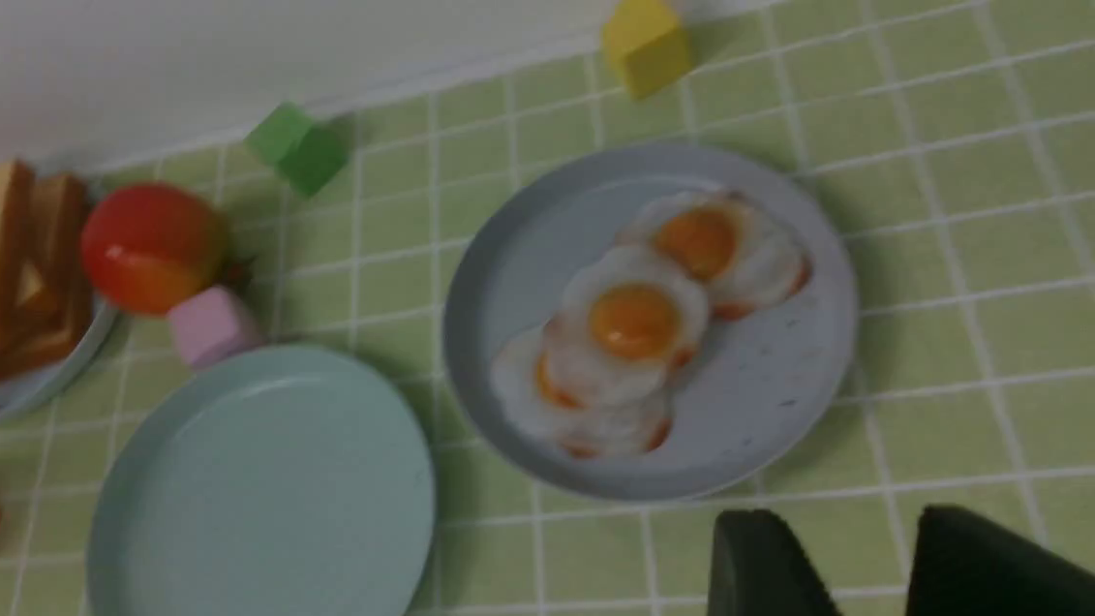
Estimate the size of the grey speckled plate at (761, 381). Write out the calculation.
Physical size ~ 18.8 cm
Edges: (452, 282), (849, 362)
Apparent size = sqrt((849 - 452)**2 + (362 - 282)**2) = 405 px
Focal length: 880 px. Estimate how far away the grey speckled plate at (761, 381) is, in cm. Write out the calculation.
Distance = focal length * physical size / apparent size = 880 * 18.8 / 405 = 40.8 cm
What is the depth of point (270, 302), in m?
0.50
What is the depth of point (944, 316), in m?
0.37
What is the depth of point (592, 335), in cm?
39.7
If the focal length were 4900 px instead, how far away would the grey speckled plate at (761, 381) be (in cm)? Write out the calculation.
Distance = focal length * physical size / apparent size = 4900 * 18.8 / 405 = 227.5 cm
